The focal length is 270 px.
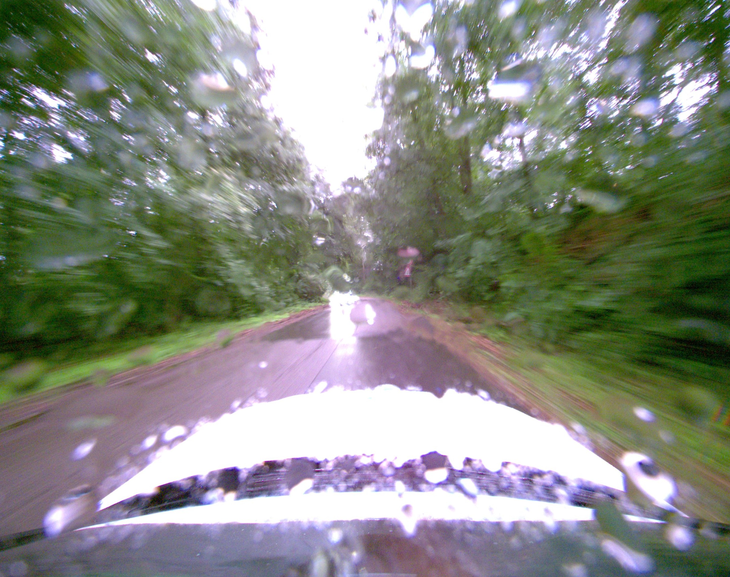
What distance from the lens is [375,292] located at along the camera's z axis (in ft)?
208

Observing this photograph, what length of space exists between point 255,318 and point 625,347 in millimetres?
14152

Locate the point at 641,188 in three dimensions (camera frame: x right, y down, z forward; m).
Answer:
(4.79, -1.70, 4.81)

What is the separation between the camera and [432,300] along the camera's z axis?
20054 mm

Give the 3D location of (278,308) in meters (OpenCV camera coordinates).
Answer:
(-6.71, 1.54, 20.07)

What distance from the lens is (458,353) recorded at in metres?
6.24

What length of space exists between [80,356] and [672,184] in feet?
42.0

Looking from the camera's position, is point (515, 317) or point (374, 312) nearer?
point (515, 317)

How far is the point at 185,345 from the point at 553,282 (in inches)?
471

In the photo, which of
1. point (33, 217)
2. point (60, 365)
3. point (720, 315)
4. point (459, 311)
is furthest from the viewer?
point (459, 311)

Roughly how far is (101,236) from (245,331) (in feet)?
16.2

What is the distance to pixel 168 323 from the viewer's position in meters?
10.8

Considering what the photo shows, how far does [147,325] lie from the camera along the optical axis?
12105 millimetres

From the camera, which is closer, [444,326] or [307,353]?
[307,353]

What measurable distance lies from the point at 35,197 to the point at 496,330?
12.5m

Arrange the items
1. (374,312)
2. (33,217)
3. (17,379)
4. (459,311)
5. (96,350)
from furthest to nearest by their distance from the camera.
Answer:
(374,312) > (459,311) > (96,350) > (33,217) > (17,379)

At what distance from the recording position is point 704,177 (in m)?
4.28

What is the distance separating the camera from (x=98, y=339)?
9116mm

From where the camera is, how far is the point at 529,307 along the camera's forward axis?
8.53 metres

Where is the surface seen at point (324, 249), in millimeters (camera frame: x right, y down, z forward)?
(-6890, -5537, 40895)

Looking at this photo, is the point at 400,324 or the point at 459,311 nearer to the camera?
the point at 400,324

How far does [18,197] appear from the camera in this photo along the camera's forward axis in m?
5.48

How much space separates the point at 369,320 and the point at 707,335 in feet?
33.5
